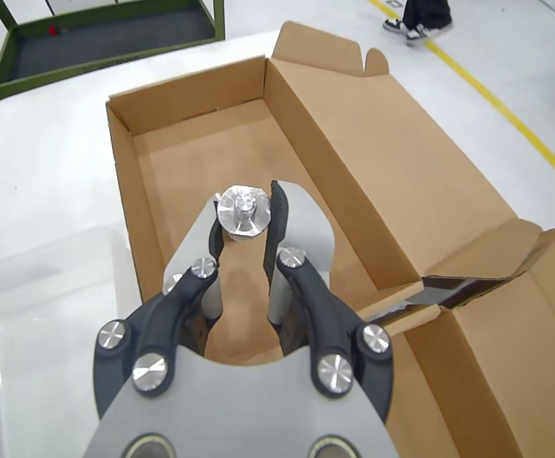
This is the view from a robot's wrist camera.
How far does pixel (88, 438) lie from the point of view of this shot, in m? Leave out the unit.
Answer: 0.207
At what distance from the camera does pixel (415, 440) appear, in m? Leave out the unit.
Answer: 0.229
What's the distance from my viewpoint to pixel (158, 375), in m? Leave out the unit.
Answer: 0.056
How far is pixel (98, 143) from where the picture was taken, in m? Leave out the unit.
Answer: 0.315
which one closer to camera, pixel (168, 227) or pixel (484, 330)?
Answer: pixel (484, 330)
